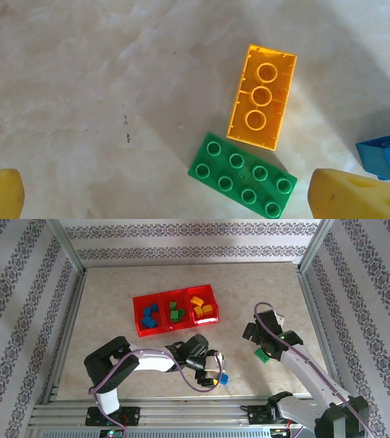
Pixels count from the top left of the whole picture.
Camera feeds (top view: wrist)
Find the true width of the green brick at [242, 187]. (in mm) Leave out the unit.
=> 31
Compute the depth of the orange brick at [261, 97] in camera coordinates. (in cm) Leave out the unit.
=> 19.4
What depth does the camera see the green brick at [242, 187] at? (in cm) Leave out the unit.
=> 18.5
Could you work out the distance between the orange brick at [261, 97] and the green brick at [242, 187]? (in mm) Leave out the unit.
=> 60
